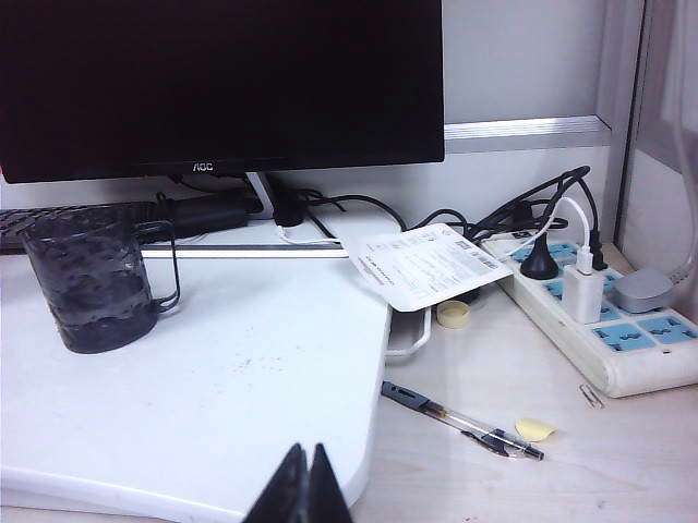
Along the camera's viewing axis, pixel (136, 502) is 10 inches out.
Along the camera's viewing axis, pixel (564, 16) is 22 inches out.
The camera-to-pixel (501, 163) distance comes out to 25 inches.
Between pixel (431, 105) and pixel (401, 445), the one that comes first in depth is pixel (401, 445).
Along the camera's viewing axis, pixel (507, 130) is 24 inches out.
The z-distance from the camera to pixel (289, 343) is 15 inches.
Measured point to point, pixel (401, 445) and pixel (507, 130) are 17 inches apart.
